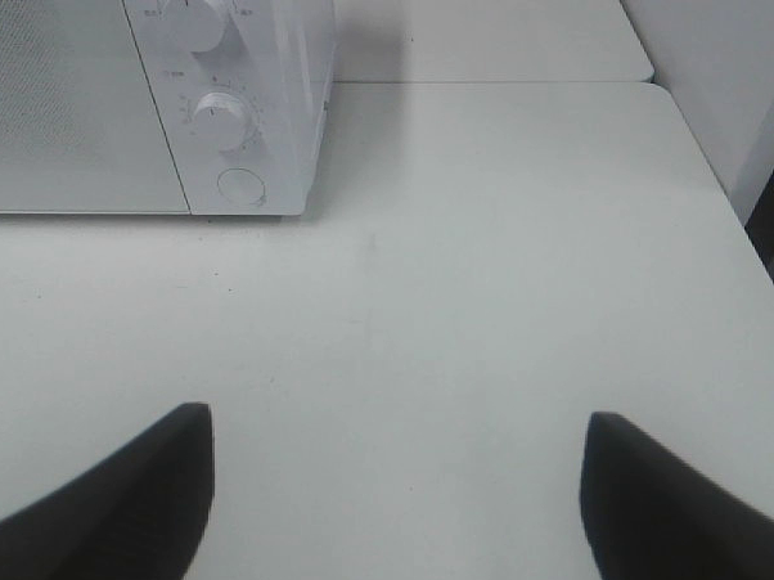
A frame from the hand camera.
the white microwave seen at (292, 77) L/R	left
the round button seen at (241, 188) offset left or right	12 centimetres to the left
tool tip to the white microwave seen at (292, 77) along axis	38 centimetres
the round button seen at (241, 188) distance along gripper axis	39 centimetres
